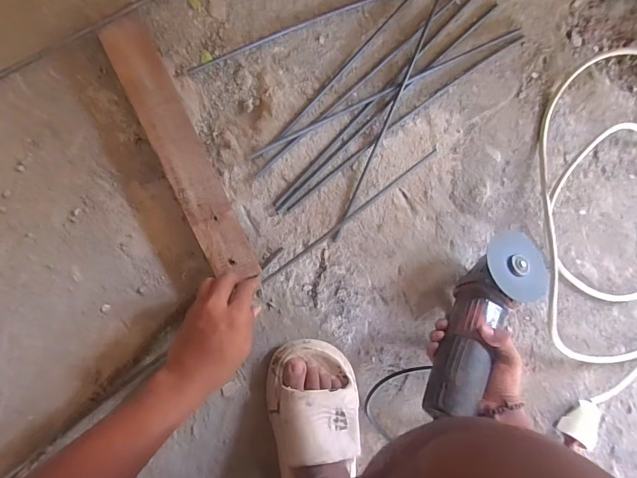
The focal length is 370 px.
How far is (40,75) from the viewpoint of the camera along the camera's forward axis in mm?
433

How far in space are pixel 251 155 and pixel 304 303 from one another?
0.722 ft

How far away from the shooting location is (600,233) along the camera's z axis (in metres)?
0.636

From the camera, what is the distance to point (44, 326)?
1.433 feet

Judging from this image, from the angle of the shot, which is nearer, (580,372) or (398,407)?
(398,407)

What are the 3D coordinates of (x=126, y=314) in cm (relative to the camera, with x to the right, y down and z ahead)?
(-25.0, 9.7, 45.8)

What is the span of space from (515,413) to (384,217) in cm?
29.0

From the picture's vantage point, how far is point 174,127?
1.454 feet

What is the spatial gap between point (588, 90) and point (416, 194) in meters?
0.343

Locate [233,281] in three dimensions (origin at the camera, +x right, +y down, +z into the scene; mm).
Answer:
(-99, 49, 421)

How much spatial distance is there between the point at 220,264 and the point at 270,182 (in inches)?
5.37

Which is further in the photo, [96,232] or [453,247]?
[453,247]

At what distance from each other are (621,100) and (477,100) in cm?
26.7

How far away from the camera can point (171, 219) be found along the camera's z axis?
0.478 metres

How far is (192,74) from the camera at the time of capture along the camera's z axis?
1.601 feet

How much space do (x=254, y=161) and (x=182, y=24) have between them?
20.6cm

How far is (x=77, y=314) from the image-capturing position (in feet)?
1.467

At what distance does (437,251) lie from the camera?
0.566 m

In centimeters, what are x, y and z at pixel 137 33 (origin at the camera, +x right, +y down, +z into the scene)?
(-22.2, -25.1, 43.3)

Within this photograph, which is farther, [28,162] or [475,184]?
[475,184]

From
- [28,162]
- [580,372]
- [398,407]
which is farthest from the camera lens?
[580,372]

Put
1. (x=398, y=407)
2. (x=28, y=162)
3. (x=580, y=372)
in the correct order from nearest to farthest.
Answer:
(x=28, y=162) < (x=398, y=407) < (x=580, y=372)

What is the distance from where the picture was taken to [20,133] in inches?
16.93
